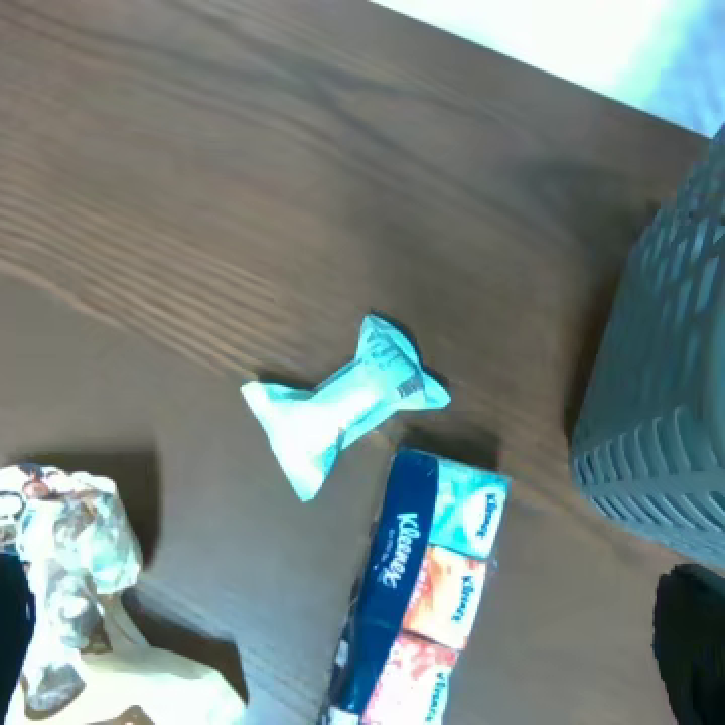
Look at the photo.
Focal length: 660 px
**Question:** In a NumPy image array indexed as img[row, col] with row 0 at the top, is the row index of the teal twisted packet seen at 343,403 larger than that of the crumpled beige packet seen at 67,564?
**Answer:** no

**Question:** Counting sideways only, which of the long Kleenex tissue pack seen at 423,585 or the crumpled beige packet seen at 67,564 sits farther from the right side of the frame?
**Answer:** the crumpled beige packet

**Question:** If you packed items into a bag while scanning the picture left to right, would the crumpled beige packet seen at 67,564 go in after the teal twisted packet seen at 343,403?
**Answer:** no

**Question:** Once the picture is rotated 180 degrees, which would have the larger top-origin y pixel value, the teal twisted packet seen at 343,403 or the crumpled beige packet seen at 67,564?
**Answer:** the teal twisted packet

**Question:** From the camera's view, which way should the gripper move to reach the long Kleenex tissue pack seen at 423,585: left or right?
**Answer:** right

